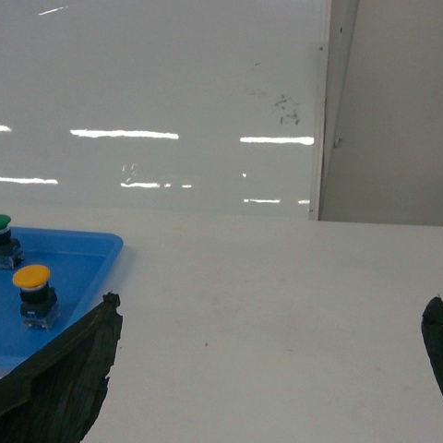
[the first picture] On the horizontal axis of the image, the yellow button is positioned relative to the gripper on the left.
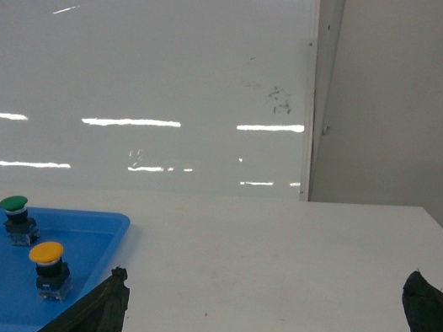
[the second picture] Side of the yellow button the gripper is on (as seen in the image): right
